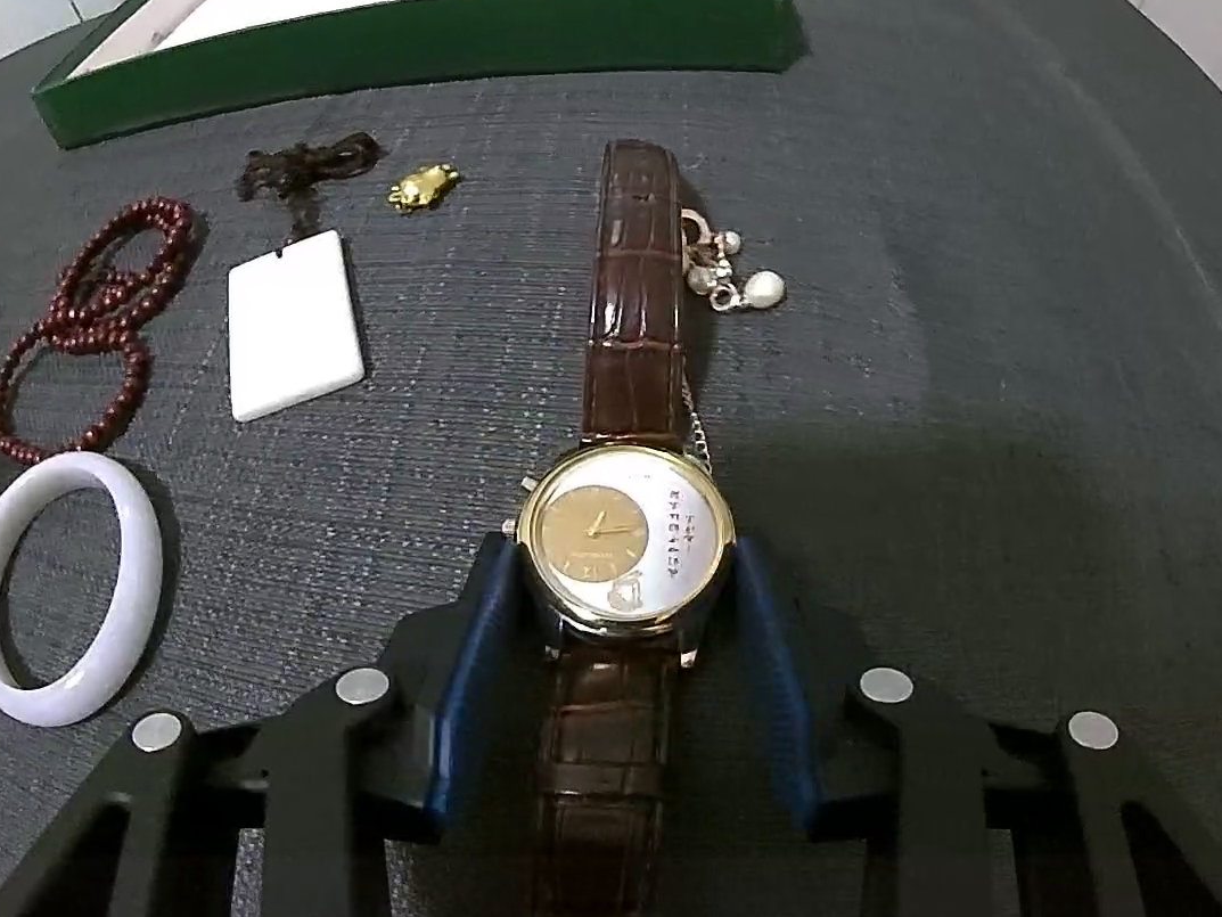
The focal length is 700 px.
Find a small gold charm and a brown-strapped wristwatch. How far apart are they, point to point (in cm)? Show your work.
Small gold charm: pixel (421, 187), depth ≈ 19.3 cm
Brown-strapped wristwatch: pixel (624, 537), depth ≈ 11.4 cm
Offset in the image plane ≈ 10.1 cm
Depth offset = 19.3 − 11.4 = 7.9 cm
Total distance = √(offset in the image plane² + depth offset²) = √(10.1² + 7.9²) = 12.8 cm
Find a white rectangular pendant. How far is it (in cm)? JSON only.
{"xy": [295, 346], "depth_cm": 15.9}
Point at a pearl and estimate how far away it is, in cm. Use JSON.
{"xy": [763, 289], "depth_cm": 16.4}
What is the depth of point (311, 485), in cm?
14.1
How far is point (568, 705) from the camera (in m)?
0.101
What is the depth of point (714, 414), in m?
0.150
